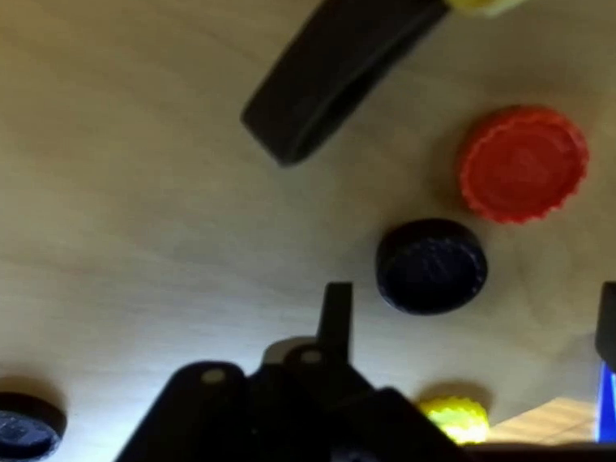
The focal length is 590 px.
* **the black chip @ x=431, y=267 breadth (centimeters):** 3.0
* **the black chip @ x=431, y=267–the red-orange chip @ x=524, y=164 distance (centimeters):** 3.7
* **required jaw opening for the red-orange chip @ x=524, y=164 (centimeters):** 3.3
